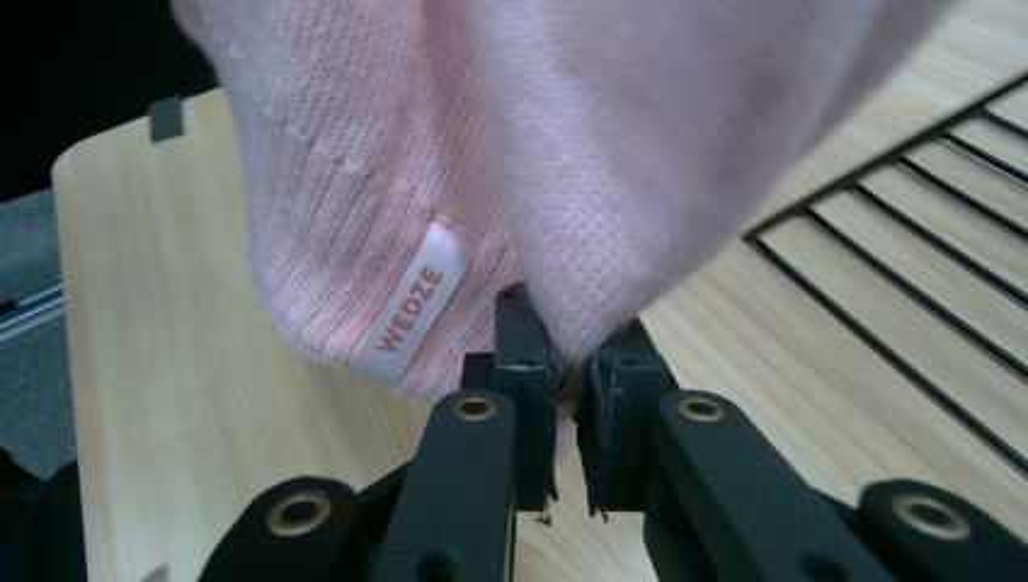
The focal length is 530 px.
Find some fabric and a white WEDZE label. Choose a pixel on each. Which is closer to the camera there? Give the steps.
Fabric: at (587, 127), depth ~ 8.0 cm
White WEDZE label: at (437, 270), depth ~ 11.3 cm
Depths: 8.0 < 11.3
Closer to the camera: fabric
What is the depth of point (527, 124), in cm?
8.3
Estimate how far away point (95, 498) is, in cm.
19.8
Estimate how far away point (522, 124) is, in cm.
8.4
